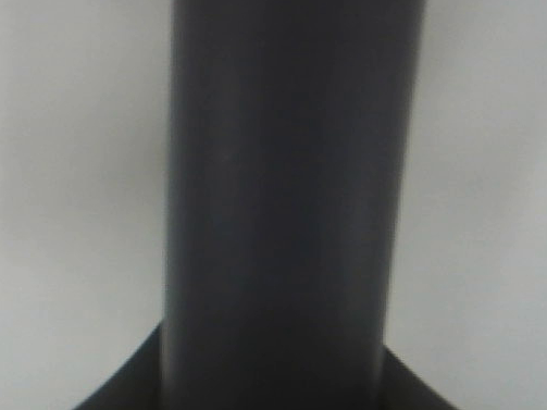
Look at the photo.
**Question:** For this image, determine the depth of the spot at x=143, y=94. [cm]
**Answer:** 15.5 cm.

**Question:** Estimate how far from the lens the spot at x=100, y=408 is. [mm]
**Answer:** The spot at x=100, y=408 sits about 77 mm away.

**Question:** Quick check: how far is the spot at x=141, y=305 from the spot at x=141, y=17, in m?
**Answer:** Straight line: 0.090 m.

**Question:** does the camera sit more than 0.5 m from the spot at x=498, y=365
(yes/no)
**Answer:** no

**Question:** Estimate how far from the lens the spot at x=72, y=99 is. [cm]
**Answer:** About 15.1 cm from the camera.

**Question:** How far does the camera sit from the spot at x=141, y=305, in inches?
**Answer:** Its depth is about 7.1 in.

